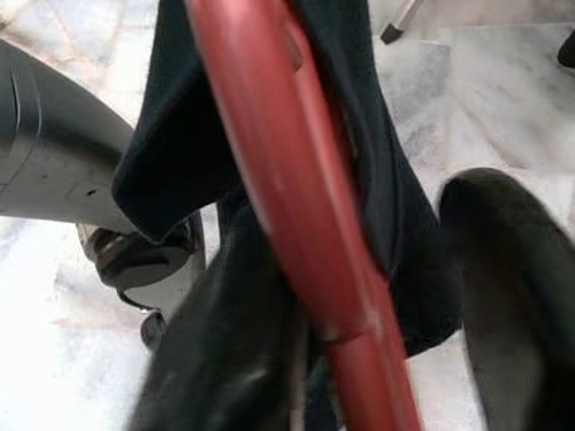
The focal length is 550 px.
[INFO] pixel (x=531, y=106) range from camera: 946 millimetres
[INFO] sensor-to-pixel (x=92, y=215) distance: 344 millimetres
[INFO] pixel (x=543, y=218) camera range: 74 millimetres
